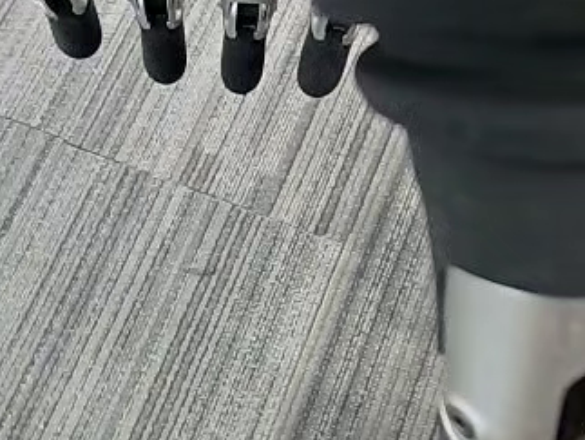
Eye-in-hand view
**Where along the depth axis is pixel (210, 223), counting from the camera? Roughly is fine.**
approximately 21 in

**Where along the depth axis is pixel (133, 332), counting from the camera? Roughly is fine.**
approximately 20 in

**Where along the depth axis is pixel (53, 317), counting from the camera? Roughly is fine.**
approximately 20 in

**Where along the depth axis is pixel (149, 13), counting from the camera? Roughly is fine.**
approximately 7 in

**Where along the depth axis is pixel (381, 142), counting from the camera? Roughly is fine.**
approximately 21 in

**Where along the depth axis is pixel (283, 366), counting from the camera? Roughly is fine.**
approximately 19 in

